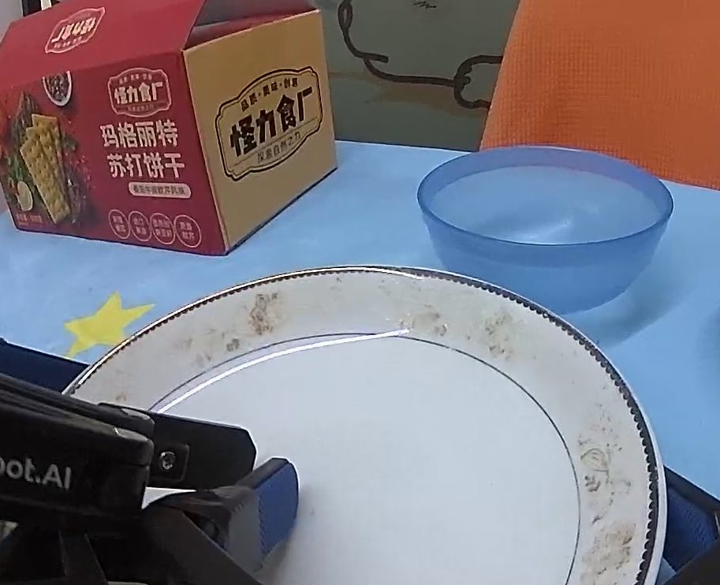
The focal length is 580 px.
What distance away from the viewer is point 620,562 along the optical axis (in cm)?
9.6

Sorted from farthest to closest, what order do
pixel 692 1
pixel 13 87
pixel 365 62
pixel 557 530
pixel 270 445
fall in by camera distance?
pixel 365 62 > pixel 692 1 > pixel 13 87 > pixel 270 445 > pixel 557 530

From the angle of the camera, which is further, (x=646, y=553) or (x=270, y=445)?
(x=270, y=445)

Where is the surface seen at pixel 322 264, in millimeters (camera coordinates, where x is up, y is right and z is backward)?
(13, -18, -277)

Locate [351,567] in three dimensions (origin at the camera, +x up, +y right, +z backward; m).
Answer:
(-0.064, -0.004, -0.128)

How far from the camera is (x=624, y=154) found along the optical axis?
66.9 cm

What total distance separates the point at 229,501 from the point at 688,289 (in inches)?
8.04

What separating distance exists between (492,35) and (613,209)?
1.147 m

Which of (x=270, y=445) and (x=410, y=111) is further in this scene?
(x=410, y=111)

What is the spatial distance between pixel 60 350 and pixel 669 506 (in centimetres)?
25.2

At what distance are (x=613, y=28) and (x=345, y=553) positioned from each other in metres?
0.716

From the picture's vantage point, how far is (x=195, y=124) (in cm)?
26.4

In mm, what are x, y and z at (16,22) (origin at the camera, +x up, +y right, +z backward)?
(195, -259, -344)

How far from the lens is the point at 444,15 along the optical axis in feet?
4.146

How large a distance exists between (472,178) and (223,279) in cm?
12.6

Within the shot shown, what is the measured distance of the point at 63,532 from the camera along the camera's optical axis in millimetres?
81

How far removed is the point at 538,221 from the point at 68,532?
9.43 inches

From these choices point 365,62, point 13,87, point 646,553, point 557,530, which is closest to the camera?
point 646,553

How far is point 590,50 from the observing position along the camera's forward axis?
664mm

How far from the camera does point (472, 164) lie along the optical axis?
0.838 ft

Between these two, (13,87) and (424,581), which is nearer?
(424,581)

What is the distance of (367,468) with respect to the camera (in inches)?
5.94

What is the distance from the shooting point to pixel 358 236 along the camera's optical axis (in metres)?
0.296
